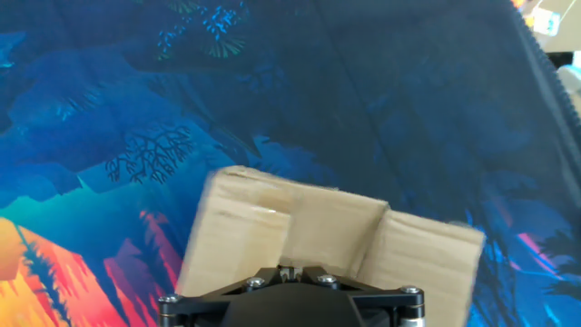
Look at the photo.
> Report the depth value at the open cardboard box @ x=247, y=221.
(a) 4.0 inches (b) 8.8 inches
b
